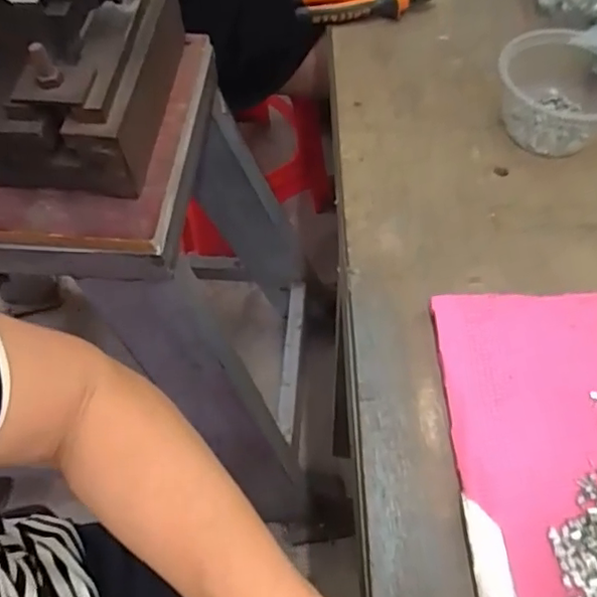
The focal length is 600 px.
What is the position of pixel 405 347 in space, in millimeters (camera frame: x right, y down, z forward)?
(76, 34, 428)

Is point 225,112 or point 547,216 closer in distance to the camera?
point 547,216

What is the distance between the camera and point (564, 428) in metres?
0.384

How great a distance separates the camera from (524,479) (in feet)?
1.204

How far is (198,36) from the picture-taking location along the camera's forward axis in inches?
26.51

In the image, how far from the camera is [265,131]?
5.060 ft

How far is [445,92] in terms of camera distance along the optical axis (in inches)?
22.56

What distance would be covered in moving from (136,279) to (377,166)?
25.4 centimetres

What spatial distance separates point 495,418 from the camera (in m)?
0.390

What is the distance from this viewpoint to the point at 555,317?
0.427m

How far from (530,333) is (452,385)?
0.231 ft

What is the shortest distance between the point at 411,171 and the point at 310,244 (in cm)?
83.4

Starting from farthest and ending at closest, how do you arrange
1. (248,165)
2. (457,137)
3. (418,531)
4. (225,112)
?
(248,165) > (225,112) > (457,137) > (418,531)

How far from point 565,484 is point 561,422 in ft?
0.132

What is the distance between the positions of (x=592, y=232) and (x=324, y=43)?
50.4cm

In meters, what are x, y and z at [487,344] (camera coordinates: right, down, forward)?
(0.132, 0.031, 0.416)

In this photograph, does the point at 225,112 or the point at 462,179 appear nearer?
the point at 462,179

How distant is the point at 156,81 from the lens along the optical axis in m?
0.537

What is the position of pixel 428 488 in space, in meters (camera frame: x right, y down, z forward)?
(0.081, 0.117, 0.376)

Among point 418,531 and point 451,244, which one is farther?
point 451,244

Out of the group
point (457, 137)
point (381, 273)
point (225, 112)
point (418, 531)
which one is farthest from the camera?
point (225, 112)

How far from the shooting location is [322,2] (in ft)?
2.072

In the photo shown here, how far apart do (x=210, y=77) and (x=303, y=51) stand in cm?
23.4
